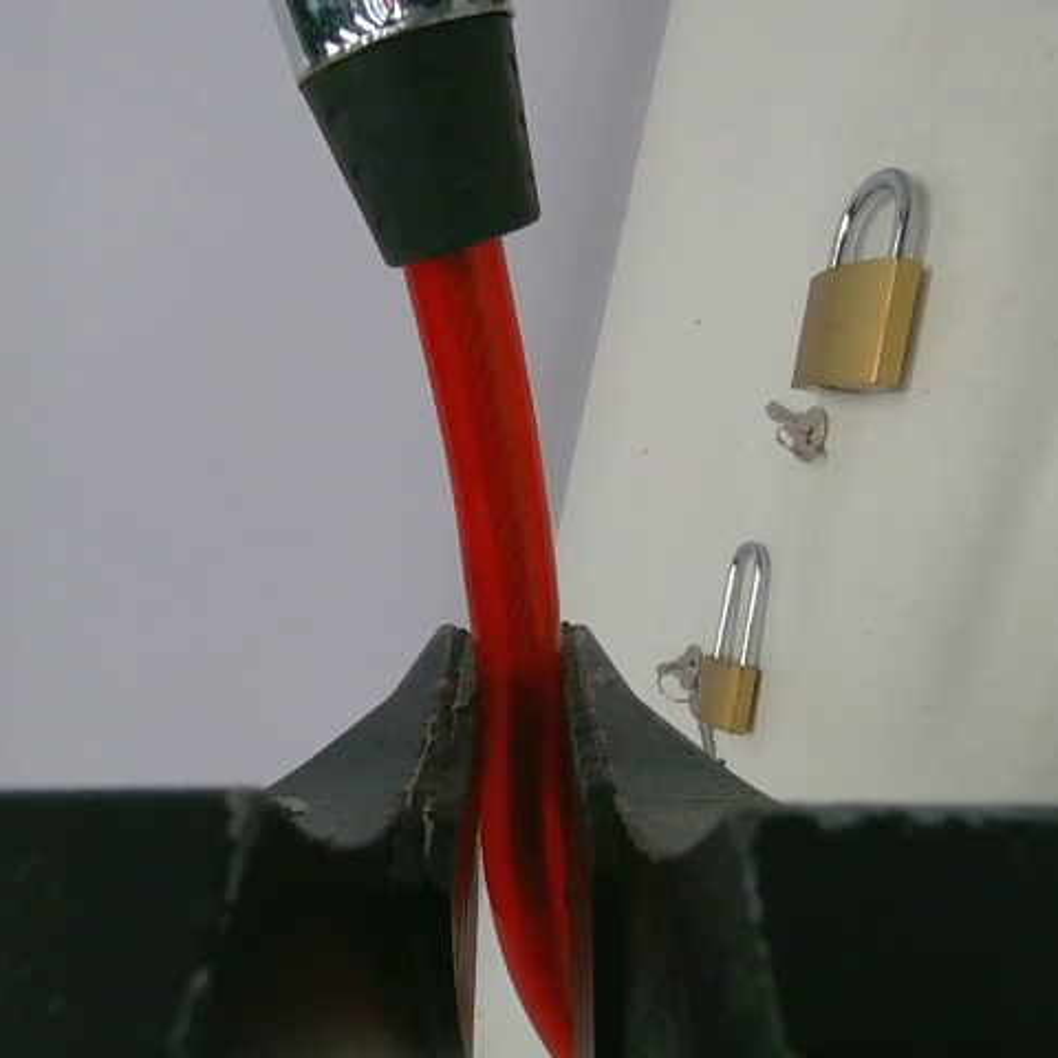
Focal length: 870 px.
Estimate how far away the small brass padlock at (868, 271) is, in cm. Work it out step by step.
Real size ≈ 7.4 cm
Endpoints: (846, 389), (887, 171)
Size in pixels = √((887 - 846)² + (389 - 171)²) = 222 px
Distance = focal length × real size / size in pixels = 870 × 7.4 / 222 = 29.0 cm
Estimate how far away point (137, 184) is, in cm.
50.8
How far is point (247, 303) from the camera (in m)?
0.540
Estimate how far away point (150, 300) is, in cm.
52.8
